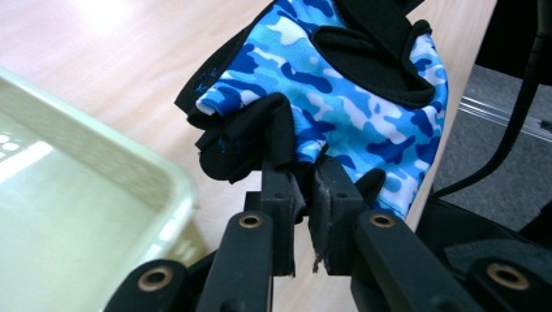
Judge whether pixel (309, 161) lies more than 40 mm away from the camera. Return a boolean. True
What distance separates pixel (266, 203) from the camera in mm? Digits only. 73
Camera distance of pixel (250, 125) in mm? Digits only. 92
